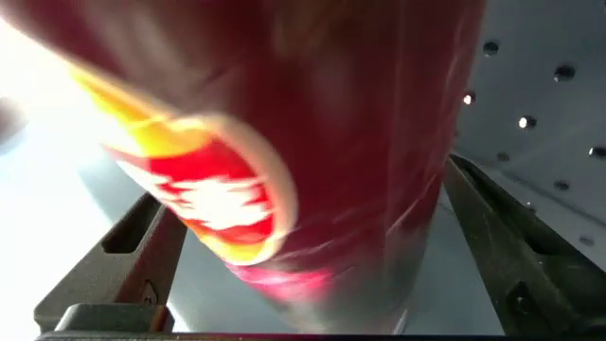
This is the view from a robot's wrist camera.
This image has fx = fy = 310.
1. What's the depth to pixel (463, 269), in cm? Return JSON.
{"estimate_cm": 20.1}
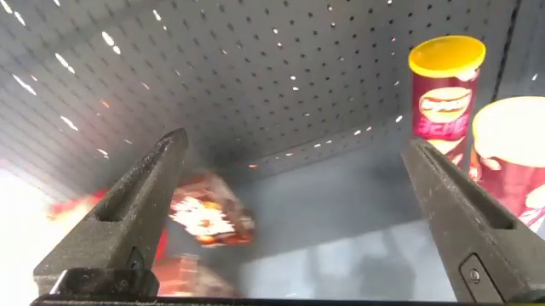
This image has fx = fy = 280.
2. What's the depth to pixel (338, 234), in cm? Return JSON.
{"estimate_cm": 43.1}
